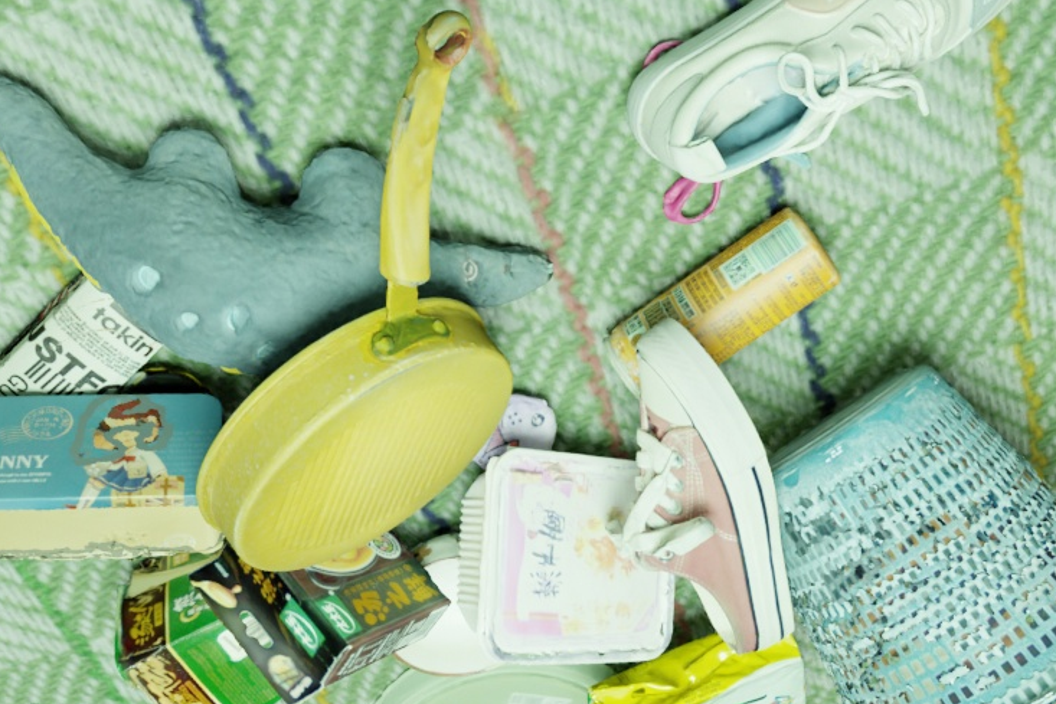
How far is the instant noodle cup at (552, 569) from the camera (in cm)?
88.7
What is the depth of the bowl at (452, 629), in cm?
94.6
